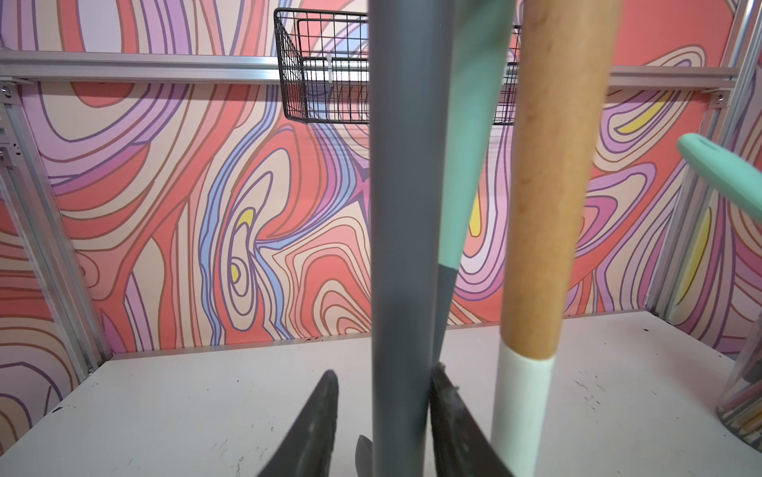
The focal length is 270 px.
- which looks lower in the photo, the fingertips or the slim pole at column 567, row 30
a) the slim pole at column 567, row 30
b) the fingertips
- b
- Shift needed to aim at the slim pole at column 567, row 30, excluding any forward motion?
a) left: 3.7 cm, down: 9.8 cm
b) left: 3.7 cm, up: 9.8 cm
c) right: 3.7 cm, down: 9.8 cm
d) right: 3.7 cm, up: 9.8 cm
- d
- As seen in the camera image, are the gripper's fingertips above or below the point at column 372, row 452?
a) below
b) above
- b
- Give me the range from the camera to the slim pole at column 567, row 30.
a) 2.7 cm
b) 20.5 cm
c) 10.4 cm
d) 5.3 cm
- d
